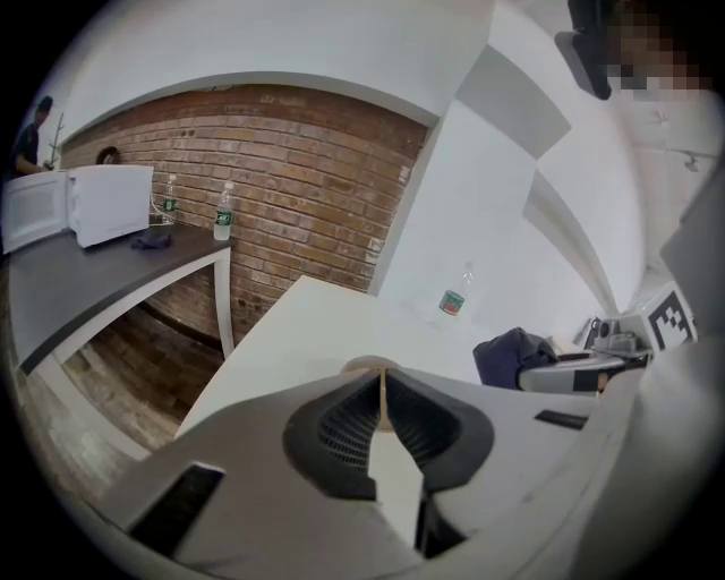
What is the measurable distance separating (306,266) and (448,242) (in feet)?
1.783

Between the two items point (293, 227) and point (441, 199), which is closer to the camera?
point (441, 199)

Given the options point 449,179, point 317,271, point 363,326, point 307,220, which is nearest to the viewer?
point 363,326

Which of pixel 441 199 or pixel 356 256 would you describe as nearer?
pixel 441 199

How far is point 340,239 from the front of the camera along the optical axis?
65.5 centimetres

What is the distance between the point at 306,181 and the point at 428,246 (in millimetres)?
499

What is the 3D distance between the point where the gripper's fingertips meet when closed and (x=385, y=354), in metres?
0.233

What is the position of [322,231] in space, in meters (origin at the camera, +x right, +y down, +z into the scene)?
(-0.186, -0.215, 0.636)

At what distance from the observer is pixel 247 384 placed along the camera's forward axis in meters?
0.173

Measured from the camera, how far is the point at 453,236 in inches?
19.33

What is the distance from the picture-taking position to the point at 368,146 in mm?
524

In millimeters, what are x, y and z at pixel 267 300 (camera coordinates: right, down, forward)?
(-476, 66, 726)

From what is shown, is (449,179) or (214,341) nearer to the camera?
(449,179)

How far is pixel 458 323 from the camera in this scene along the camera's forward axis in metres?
0.590

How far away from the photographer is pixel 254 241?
620 millimetres

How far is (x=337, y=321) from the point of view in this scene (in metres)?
0.370

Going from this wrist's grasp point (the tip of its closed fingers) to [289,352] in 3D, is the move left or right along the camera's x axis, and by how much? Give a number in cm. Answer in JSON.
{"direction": "left", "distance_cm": 13.6}

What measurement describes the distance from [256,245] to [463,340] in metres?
0.855

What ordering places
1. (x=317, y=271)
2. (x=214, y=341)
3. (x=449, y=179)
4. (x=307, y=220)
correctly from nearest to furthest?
(x=449, y=179)
(x=307, y=220)
(x=317, y=271)
(x=214, y=341)

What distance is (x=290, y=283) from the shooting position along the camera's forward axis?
704 mm

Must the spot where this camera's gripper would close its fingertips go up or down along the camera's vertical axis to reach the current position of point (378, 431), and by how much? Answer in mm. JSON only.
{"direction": "down", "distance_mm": 136}

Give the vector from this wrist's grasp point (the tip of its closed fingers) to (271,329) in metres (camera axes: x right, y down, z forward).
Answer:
(-0.183, 0.022, 0.164)

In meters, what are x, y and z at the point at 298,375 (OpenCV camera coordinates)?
(-0.103, 0.128, 0.219)

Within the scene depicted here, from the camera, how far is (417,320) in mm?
510

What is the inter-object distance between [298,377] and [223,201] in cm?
68.8

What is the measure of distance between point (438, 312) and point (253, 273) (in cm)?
75.8

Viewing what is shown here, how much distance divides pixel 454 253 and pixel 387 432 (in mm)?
509
